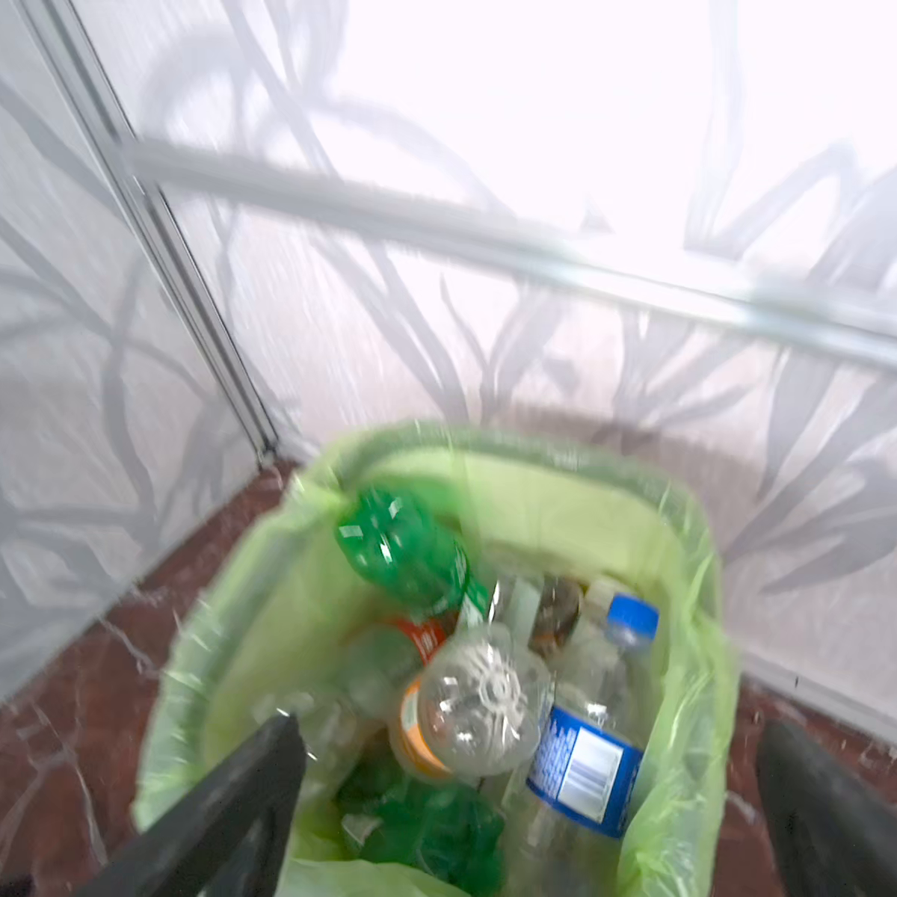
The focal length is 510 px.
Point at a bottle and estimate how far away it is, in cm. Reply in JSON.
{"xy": [474, 708], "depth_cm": 25.6}
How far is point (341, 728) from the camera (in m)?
0.265
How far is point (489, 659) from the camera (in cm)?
26.7
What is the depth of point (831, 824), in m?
0.071
